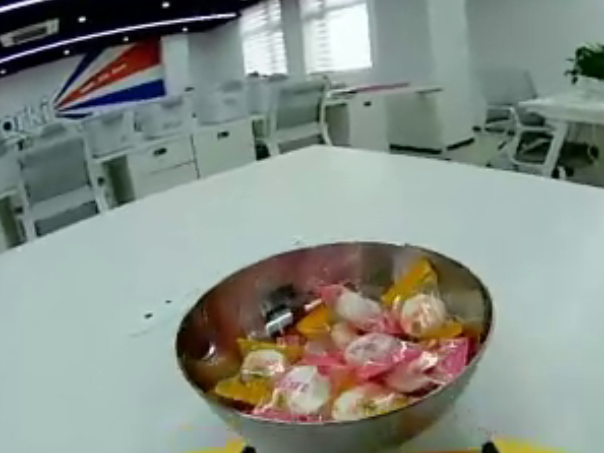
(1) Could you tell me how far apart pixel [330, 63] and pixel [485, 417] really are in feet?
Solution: around 20.2 ft
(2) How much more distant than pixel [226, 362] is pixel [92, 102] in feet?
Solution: around 19.2 ft
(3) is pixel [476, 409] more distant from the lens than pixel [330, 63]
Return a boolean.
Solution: false
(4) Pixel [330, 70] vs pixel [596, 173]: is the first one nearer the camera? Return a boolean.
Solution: false
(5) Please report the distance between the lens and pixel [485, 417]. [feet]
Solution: around 0.8 ft
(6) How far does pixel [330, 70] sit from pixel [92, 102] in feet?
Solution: around 12.5 ft
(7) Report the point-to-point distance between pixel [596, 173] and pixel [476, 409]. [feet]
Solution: around 8.1 ft
